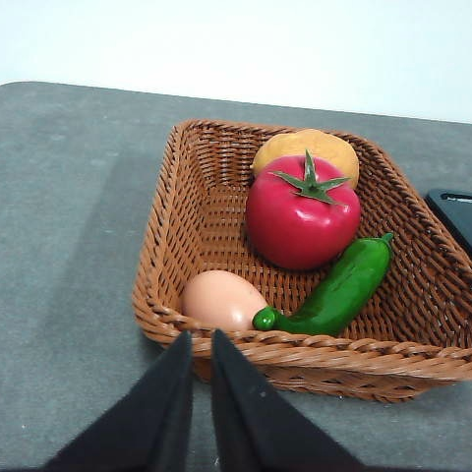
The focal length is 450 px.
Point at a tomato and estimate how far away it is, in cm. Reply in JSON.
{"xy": [303, 211], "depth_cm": 29.3}
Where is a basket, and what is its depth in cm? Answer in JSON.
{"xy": [432, 328], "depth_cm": 26.6}
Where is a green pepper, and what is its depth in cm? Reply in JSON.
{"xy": [355, 275], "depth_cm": 28.9}
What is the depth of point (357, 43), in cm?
67.8
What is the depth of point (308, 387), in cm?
24.0
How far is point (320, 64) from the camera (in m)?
0.694
